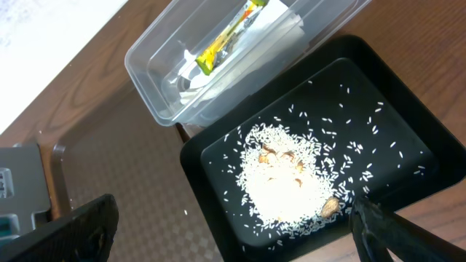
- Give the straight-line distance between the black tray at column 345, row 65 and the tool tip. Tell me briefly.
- 27.8 centimetres away.
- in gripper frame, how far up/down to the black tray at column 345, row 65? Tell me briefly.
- Move the gripper 2.2 centimetres up.
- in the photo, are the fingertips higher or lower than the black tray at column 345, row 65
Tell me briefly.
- In the photo, the fingertips appear lower than the black tray at column 345, row 65.
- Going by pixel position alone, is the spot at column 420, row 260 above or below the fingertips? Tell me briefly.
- The spot at column 420, row 260 appears below the fingertips in the 2D image.
